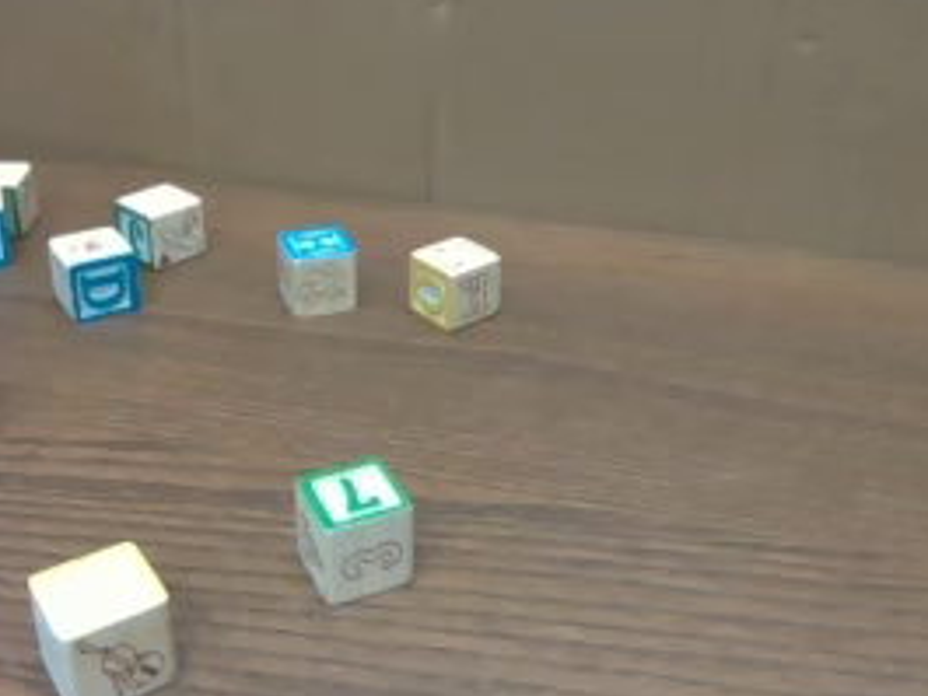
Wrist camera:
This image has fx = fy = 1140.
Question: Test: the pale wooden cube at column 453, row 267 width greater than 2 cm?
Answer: Yep

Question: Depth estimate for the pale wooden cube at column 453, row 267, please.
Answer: The pale wooden cube at column 453, row 267 sits about 50.9 cm away.

